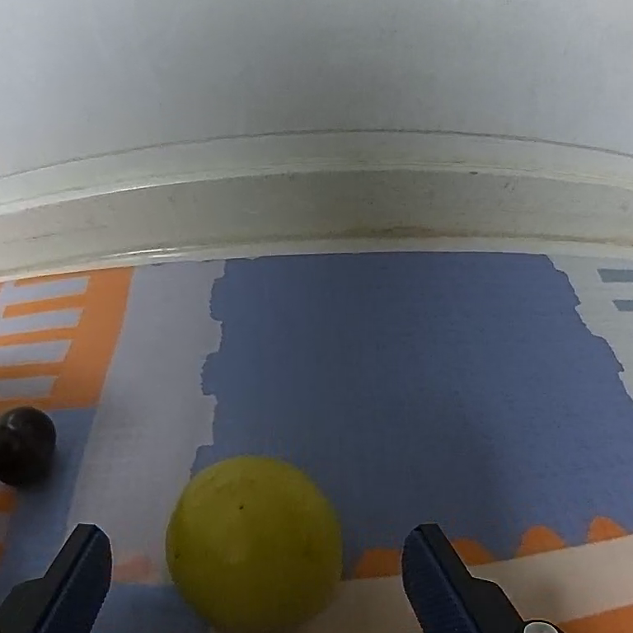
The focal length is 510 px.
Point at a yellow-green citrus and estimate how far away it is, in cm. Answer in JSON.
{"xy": [254, 543], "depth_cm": 11.5}
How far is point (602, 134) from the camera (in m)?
0.240
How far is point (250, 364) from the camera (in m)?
0.215
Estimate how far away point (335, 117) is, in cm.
25.2
